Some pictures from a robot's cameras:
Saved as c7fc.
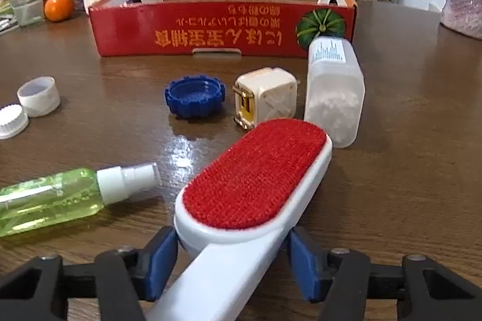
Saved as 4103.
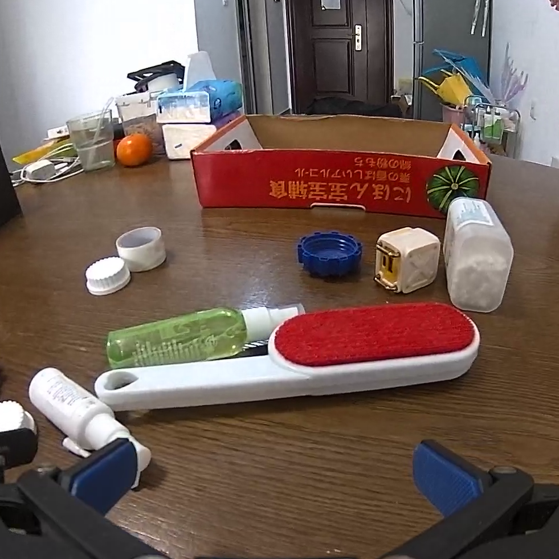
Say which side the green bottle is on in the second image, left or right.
Left.

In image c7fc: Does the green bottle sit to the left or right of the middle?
Left.

